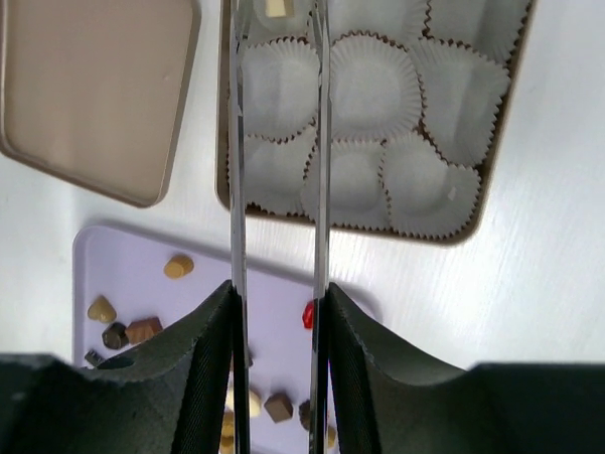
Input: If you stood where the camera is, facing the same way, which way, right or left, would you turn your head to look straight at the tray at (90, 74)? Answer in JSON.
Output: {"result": "left"}
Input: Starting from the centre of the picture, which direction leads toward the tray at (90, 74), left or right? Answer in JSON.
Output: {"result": "left"}
